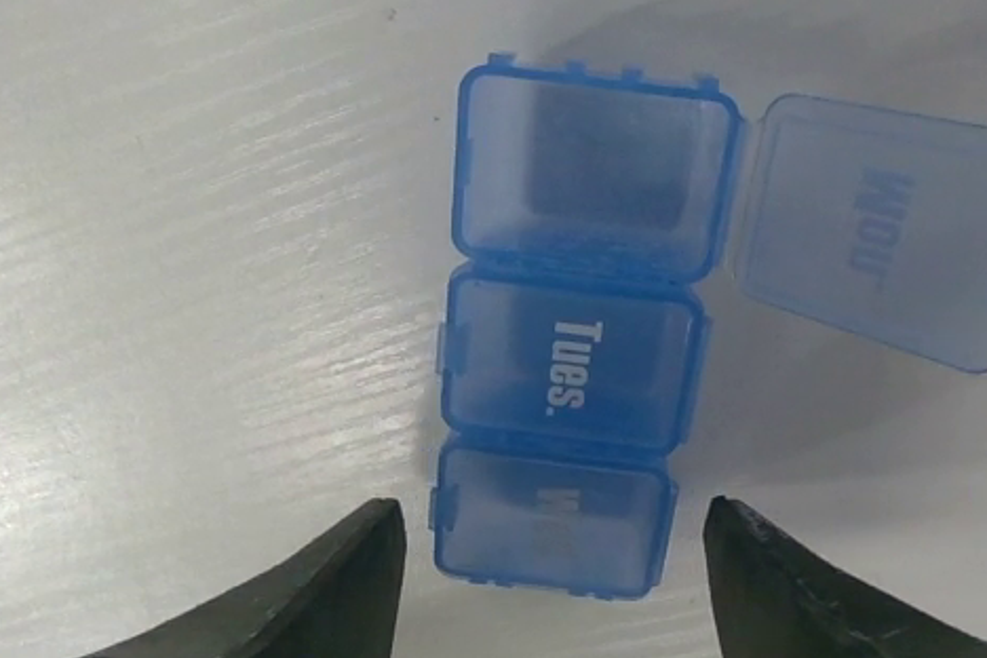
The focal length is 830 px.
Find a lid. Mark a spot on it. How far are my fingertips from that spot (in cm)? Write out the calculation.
Where the fingertips would meet: pixel (553, 516), depth ≈ 14.9 cm
Lid: pixel (515, 517), depth ≈ 14.0 cm
Ahead = object depth - fingertip depth = 14.0 - 14.9 = -0.9 cm
Right of the fingertips ≈ -0.6 cm
Down from the fingertips ≈ -0.1 cm
Distance = sqrt(ahead^2 + right^2 + down^2) = sqrt((-0.9)^2 + (-0.6)^2 + (-0.1)^2) = 1.1 cm
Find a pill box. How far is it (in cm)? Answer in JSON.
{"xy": [608, 323], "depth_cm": 12.5}
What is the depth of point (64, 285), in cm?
15.0
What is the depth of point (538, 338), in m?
0.127
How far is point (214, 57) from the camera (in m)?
0.132
